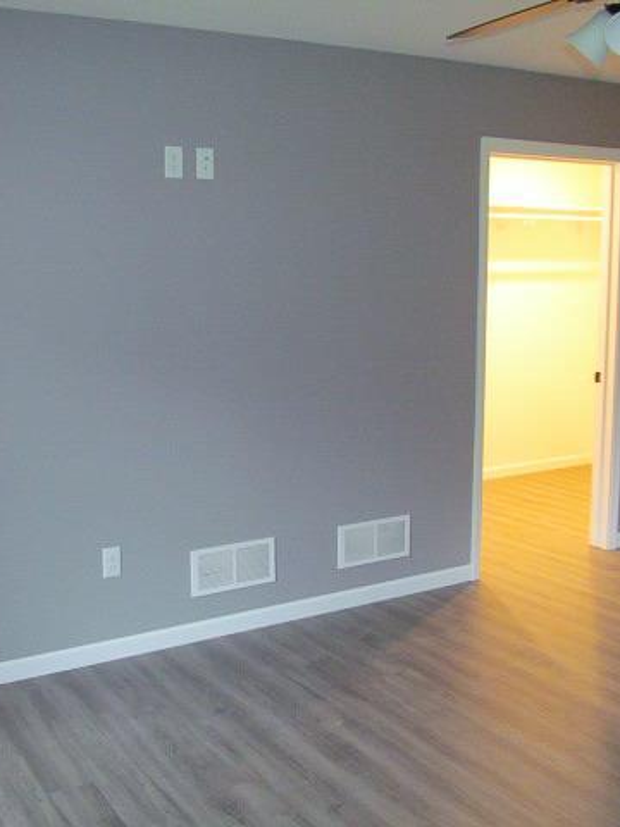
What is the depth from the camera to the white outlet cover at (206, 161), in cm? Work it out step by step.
Edge pixels: (204, 147), (204, 180)
Physical size across the line of sight ≈ 12.9 cm
Size in the image = 180 - 147 = 33 px
Focal length ≈ 880 px
Depth = focal length · physical size / size in the image = 880 · 12.9 / 33 = 344.0 cm
